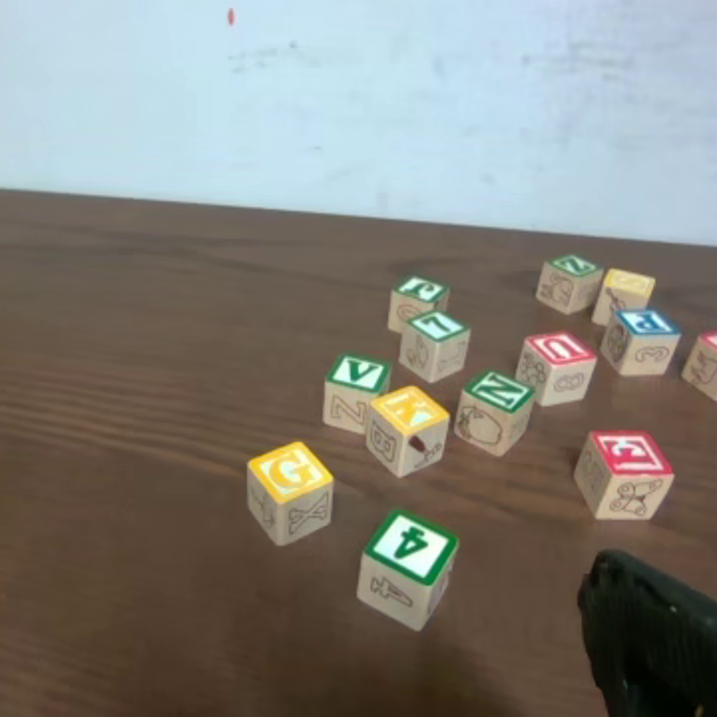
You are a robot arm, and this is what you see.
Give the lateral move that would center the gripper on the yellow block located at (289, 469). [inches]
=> right by 0.5
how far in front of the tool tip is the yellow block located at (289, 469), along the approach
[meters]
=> 0.173
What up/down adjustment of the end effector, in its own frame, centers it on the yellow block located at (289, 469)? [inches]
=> down by 4.1
